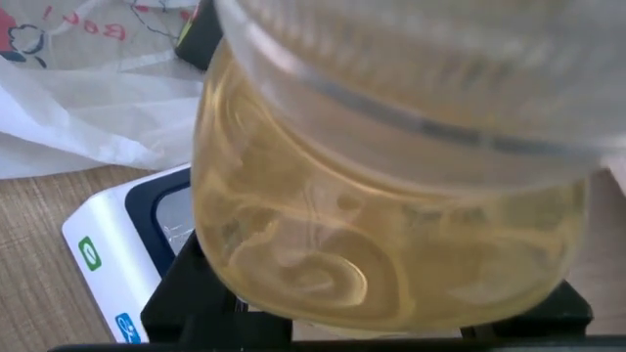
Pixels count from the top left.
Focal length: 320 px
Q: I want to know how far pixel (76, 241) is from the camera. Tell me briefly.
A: It's roughly 175 millimeters from the lens.
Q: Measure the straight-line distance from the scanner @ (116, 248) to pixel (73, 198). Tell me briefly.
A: It's about 66 millimeters.
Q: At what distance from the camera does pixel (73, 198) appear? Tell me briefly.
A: The camera is 197 millimeters from pixel (73, 198).
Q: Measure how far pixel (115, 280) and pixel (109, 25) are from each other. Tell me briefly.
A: It comes to 213 millimeters.
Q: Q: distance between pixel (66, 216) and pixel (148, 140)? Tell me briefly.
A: Around 69 millimeters.
